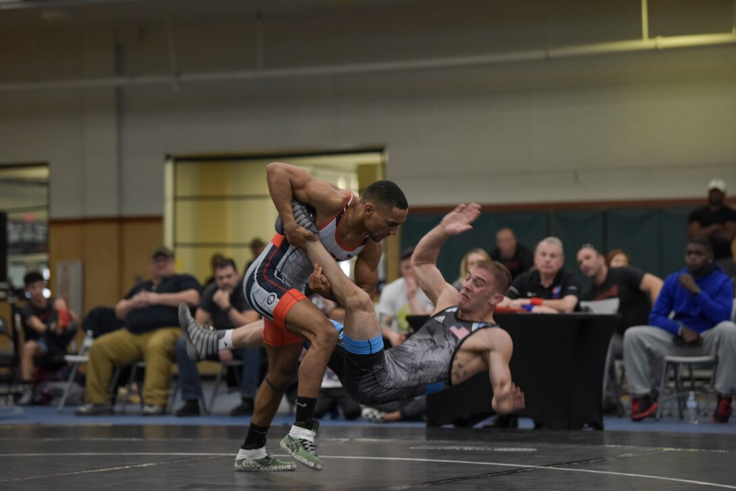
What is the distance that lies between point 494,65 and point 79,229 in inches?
271

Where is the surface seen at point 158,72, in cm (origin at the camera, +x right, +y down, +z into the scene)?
(-291, -241, 2792)

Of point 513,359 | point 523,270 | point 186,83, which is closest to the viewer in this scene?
point 513,359

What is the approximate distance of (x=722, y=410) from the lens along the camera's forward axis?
1482 cm

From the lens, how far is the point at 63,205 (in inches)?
1121

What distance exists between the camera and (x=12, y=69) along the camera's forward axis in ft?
96.3

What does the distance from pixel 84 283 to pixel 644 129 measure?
8.50 m

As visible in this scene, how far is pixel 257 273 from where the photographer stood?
9.34 meters

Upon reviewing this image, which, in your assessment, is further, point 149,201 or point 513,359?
point 149,201

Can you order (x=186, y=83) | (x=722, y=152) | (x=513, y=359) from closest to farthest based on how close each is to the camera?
(x=513, y=359)
(x=722, y=152)
(x=186, y=83)

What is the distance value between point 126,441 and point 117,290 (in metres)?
15.2

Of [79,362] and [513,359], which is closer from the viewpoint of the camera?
[513,359]

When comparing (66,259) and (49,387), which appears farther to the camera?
(66,259)

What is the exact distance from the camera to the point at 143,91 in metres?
28.1

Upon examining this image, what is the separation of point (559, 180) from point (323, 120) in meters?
3.71

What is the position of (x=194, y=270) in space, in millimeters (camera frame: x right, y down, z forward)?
(-2513, 358, 29094)

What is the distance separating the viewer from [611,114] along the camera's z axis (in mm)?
24250

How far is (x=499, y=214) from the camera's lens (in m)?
24.8

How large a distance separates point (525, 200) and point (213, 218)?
5.87 meters

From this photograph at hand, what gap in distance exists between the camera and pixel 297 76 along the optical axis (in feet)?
88.2

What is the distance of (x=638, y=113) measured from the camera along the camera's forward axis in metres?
24.1

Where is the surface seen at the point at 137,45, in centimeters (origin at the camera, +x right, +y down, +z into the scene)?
(-322, -280, 2812)

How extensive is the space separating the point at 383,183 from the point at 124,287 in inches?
765
